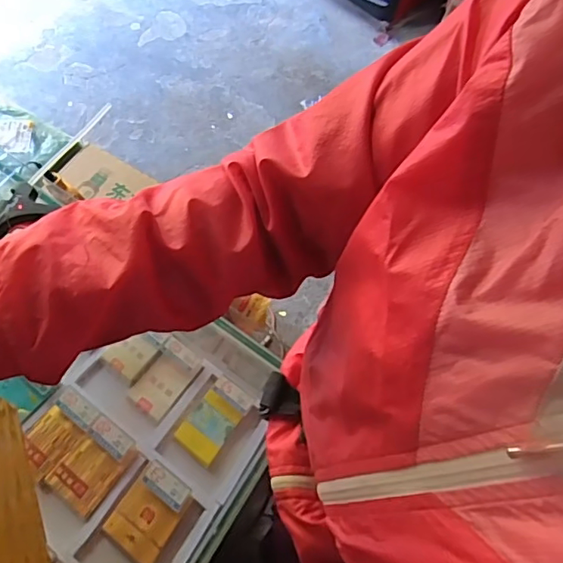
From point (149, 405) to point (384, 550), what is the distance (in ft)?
1.529

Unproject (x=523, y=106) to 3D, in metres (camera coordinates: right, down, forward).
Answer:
(0.090, -0.069, 0.208)

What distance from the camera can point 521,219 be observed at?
0.229 metres

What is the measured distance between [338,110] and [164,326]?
166 mm

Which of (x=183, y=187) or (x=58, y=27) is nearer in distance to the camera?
(x=183, y=187)

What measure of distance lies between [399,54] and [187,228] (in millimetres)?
160

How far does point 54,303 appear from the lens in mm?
253

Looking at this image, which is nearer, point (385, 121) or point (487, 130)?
point (487, 130)

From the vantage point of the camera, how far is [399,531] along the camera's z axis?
0.278 meters

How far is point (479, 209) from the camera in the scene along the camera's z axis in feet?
0.780

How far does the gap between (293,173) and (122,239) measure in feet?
0.349

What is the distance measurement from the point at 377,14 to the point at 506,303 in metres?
1.902

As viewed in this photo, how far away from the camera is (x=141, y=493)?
62.9cm

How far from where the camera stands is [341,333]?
309 mm

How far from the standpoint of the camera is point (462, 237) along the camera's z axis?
241 mm

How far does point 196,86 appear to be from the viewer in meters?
1.658

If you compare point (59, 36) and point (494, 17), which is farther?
point (59, 36)

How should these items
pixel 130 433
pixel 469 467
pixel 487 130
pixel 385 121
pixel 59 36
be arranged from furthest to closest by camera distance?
pixel 59 36 → pixel 130 433 → pixel 385 121 → pixel 469 467 → pixel 487 130

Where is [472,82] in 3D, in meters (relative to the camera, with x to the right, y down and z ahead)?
(0.076, -0.083, 0.218)

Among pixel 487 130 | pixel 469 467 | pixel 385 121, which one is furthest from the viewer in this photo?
pixel 385 121

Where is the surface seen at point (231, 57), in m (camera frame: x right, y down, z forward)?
(-0.173, -0.790, 1.705)

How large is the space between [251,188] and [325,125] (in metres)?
0.061

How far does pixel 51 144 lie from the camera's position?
85.7cm
